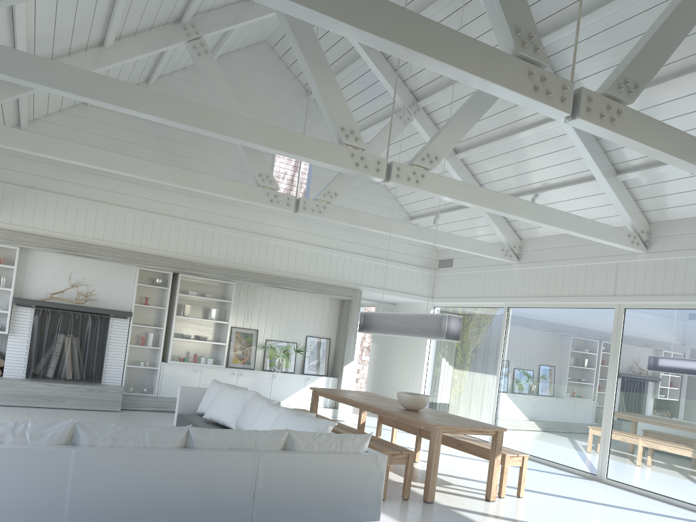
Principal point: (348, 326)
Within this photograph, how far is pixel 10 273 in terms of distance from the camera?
8721mm

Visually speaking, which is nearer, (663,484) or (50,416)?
(663,484)

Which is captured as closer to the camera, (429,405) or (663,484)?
(663,484)

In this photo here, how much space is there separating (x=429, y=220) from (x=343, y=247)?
1682mm

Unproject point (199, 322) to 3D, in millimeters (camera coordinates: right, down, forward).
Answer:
(-2534, -72, 10221)

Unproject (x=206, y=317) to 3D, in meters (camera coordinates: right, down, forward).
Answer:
(-2.42, -0.15, 10.28)

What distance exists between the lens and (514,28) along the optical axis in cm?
363

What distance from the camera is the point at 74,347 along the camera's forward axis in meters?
8.87

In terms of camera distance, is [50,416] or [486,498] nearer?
[486,498]

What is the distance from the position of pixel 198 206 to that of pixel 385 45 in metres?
6.91

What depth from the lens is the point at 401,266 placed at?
11.5 metres

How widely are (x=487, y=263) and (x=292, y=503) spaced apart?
7.18 metres

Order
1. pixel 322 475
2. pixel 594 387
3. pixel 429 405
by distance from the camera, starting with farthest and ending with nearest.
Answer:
1. pixel 429 405
2. pixel 594 387
3. pixel 322 475

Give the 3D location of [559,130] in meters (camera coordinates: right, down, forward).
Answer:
(2.68, -2.49, 7.59)

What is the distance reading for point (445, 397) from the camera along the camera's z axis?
36.9 feet

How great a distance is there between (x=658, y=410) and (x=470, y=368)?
370 centimetres

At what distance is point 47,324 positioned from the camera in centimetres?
960

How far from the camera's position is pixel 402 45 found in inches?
128

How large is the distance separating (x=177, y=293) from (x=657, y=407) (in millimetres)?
7104

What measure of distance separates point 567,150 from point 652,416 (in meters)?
3.55

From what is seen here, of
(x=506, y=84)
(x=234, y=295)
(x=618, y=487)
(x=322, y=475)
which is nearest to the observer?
(x=506, y=84)

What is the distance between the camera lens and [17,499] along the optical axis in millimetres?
3585

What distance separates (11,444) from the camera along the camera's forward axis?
143 inches
